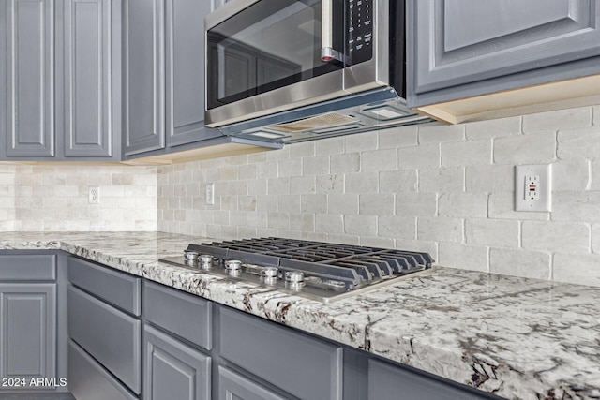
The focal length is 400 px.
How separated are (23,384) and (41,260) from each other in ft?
2.15

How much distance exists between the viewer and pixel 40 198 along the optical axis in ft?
8.40

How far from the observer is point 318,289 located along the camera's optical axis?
0.88m

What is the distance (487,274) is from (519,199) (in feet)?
0.74

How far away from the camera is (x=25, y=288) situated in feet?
6.62

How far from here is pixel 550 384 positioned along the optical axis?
47 centimetres

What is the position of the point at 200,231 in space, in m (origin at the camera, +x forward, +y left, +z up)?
(2.25, 0.57, -0.18)

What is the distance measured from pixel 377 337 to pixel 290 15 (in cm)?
99

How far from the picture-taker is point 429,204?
49.2 inches

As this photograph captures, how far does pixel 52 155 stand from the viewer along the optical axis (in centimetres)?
226

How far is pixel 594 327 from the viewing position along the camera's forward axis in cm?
65

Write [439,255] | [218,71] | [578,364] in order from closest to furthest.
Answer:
1. [578,364]
2. [439,255]
3. [218,71]

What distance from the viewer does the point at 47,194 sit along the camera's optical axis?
8.42 ft

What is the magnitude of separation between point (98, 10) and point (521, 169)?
7.65 ft

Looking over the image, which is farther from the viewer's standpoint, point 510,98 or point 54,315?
point 54,315

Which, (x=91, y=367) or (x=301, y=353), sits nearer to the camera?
(x=301, y=353)

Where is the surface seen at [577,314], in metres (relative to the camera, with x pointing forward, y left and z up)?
(0.73, -0.51, -0.21)

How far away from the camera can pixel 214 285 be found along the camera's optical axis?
0.98 metres

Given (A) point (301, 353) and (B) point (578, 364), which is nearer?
(B) point (578, 364)

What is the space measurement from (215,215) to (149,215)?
0.75 meters

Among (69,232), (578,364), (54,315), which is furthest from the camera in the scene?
(69,232)

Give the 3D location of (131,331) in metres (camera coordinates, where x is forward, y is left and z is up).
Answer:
(1.42, 0.60, -0.47)

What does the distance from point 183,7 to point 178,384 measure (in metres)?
1.51
